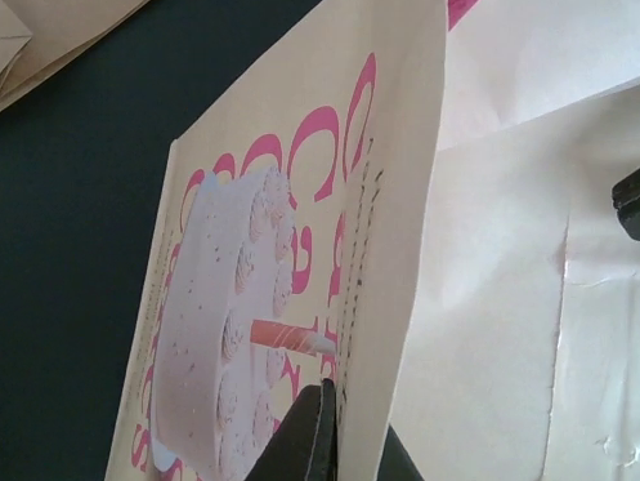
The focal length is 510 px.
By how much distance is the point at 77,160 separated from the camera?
0.36 metres

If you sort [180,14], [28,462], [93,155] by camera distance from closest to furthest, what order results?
[28,462] → [93,155] → [180,14]

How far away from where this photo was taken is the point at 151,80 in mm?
370

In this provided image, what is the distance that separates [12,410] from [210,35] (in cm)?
28.8

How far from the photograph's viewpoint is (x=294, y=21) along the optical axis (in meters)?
0.38

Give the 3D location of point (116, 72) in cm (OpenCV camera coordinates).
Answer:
(-14.9, -12.3, 37.2)

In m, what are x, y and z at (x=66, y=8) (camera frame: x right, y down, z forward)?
(-0.189, -0.172, 0.375)

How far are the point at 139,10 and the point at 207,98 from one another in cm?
9.3

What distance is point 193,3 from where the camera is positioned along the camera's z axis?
1.263 ft

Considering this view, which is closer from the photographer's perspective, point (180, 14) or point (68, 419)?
point (68, 419)

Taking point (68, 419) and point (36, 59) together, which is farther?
point (36, 59)

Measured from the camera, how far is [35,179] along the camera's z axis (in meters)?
0.35

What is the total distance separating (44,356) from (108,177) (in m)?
0.12

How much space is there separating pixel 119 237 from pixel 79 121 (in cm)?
9.3

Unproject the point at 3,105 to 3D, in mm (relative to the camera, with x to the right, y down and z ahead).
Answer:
(-225, -96, 361)

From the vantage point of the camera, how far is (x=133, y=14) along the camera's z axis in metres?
0.38

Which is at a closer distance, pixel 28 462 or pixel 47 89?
pixel 28 462

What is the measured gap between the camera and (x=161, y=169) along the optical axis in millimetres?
354

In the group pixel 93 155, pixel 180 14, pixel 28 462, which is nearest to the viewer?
pixel 28 462

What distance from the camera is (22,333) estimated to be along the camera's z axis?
0.33 meters

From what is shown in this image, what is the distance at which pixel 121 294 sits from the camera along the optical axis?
0.33 meters

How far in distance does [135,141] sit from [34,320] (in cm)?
13.7

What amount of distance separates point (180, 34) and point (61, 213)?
0.16 metres
